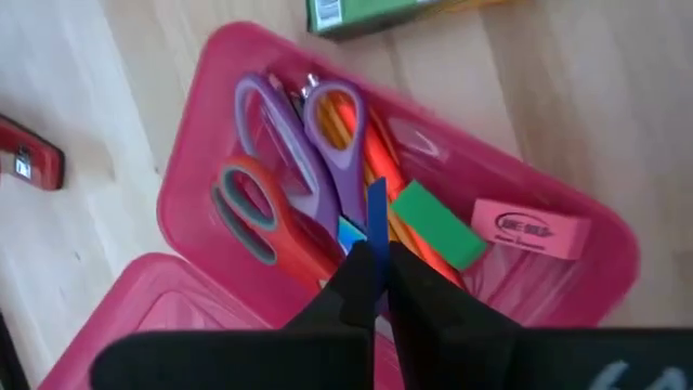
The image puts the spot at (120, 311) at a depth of 21.9 centimetres.
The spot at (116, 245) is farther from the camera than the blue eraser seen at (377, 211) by 18.3 centimetres.
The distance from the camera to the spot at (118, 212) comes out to 28.3 centimetres.
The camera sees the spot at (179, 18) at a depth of 22.9 centimetres.
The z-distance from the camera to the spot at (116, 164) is 27.5 centimetres.
